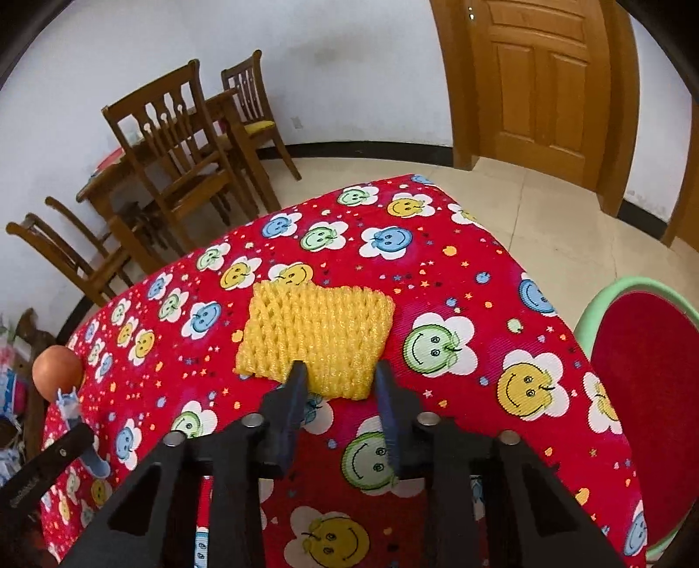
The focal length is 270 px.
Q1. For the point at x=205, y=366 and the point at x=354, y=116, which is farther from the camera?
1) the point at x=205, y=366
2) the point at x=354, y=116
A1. 2) the point at x=354, y=116

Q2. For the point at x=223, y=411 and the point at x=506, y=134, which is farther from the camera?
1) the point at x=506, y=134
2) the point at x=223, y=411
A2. 1) the point at x=506, y=134

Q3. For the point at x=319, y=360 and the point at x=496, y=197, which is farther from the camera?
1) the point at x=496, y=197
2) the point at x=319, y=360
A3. 1) the point at x=496, y=197

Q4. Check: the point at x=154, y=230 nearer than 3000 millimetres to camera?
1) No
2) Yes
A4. 2) Yes

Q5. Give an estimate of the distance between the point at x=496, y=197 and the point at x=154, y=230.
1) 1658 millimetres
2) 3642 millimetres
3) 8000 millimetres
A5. 1) 1658 millimetres

